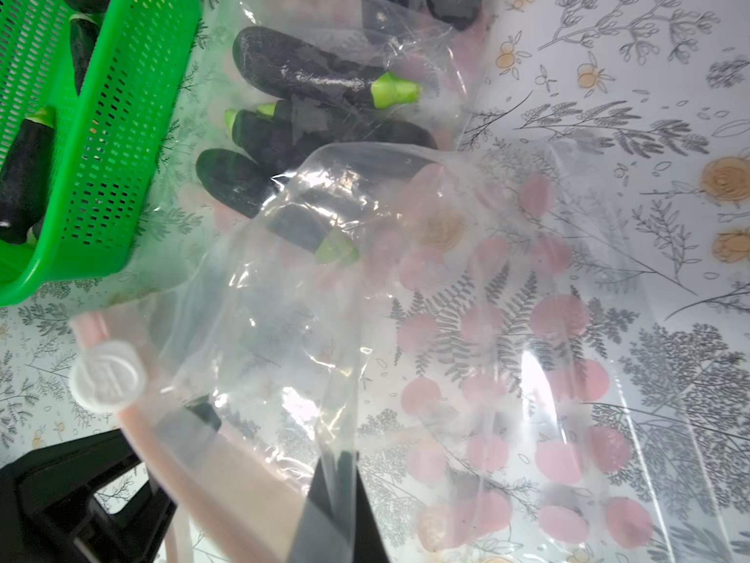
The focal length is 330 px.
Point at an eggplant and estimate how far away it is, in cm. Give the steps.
Position in the image: (280, 63)
Edge pixels: (232, 48), (392, 104)
Size in pixels = √((392 − 232)² + (104 − 48)²) = 170 px
Actual size ≈ 14.2 cm
Depth = focal length × actual size / size in pixels = 330 × 14.2 / 170 = 27.6 cm
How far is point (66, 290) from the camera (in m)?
0.375
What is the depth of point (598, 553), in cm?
20.4
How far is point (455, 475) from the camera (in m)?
0.233
